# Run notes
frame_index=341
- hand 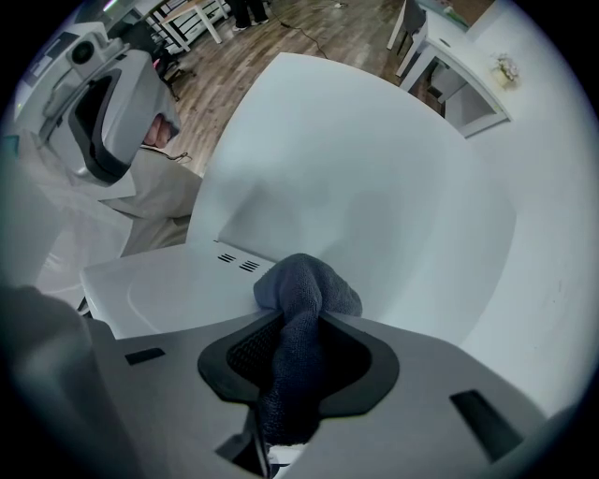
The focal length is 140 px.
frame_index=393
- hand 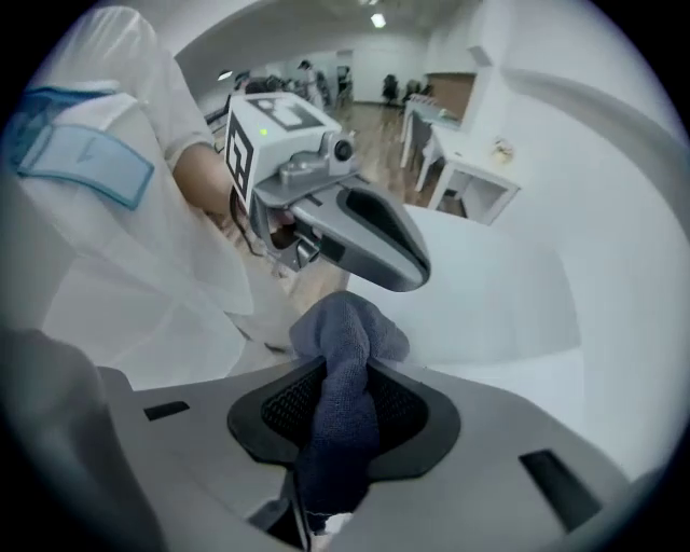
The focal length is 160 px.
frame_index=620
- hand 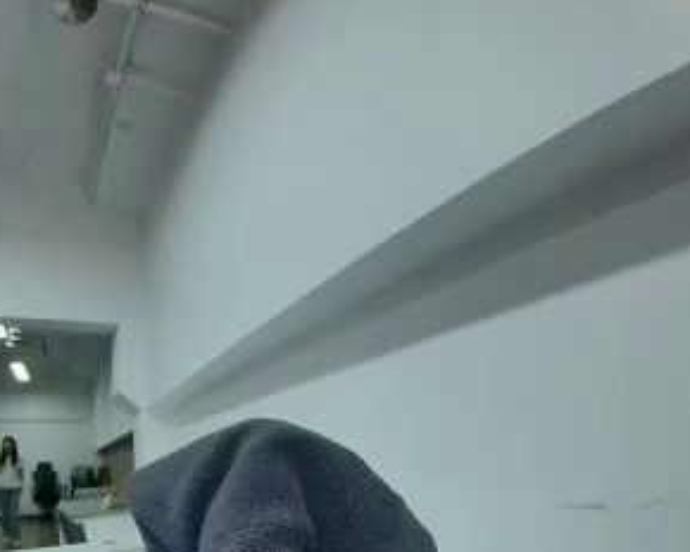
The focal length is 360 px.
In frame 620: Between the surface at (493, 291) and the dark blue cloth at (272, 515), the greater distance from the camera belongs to the surface at (493, 291).
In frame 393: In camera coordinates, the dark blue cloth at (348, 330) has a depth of 10.6 centimetres.
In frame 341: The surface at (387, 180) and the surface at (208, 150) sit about 163.2 centimetres from each other.
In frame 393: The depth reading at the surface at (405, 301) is 39.6 centimetres.
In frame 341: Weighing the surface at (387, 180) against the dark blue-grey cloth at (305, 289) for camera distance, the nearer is the dark blue-grey cloth at (305, 289).
